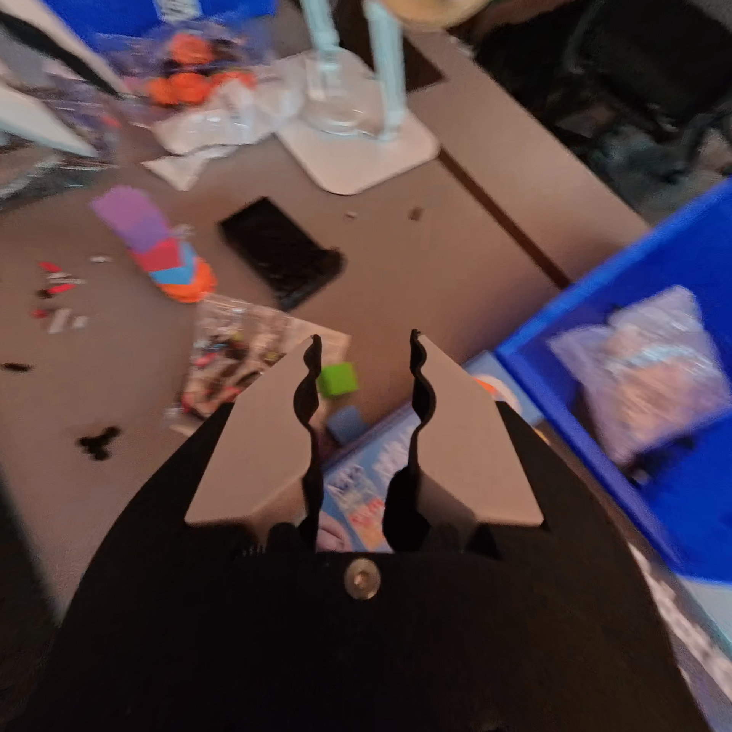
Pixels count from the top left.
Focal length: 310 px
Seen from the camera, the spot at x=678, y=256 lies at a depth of 0.347m.
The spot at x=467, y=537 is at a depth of 0.065m.
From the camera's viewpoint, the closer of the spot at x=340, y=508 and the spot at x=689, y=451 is the spot at x=340, y=508.
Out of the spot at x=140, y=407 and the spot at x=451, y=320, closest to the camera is the spot at x=140, y=407.
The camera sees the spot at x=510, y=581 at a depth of 0.049m.
